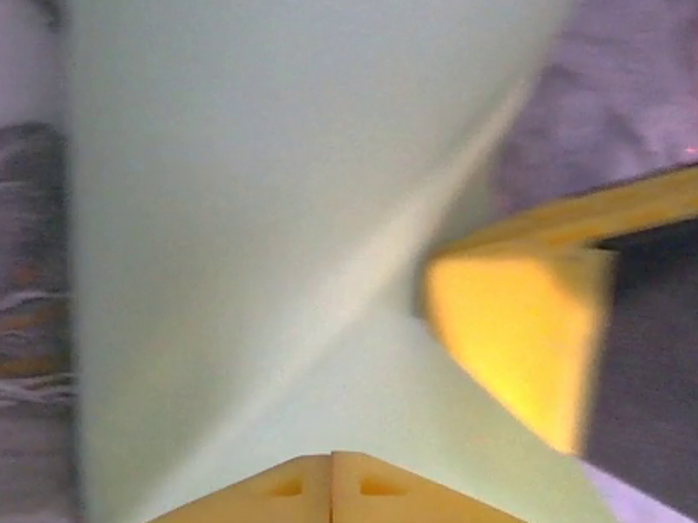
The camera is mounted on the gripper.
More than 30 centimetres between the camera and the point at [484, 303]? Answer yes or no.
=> no
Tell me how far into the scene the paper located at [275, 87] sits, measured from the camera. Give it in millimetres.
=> About 102 millimetres from the camera.
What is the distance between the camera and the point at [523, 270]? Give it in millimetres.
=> The point at [523, 270] sits about 111 millimetres away.
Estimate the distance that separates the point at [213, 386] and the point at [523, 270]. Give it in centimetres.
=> Estimated: 5.3 centimetres.
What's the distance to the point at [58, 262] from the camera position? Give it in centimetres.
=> I'd estimate 8.4 centimetres.
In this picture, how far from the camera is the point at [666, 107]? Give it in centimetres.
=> It's 20.0 centimetres away.
